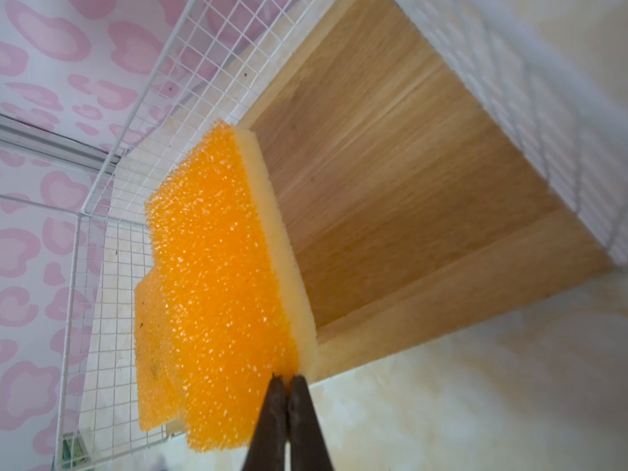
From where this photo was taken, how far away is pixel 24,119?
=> 40.5 cm from the camera.
